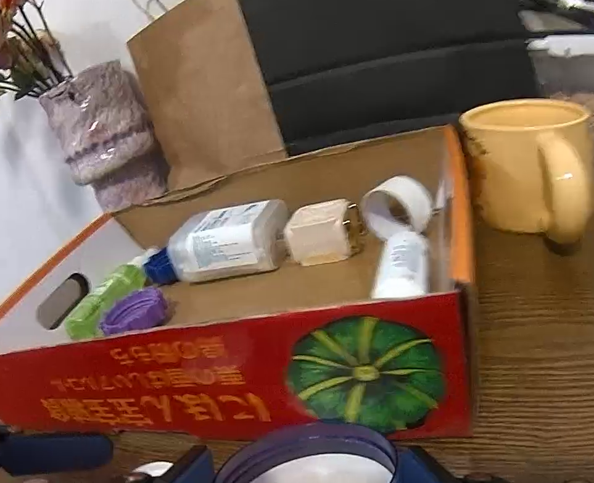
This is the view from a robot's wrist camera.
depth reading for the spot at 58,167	30.8 inches
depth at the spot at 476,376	6.0 inches
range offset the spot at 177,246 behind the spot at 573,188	5.1 inches
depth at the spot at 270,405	7.0 inches
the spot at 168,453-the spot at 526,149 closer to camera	the spot at 168,453
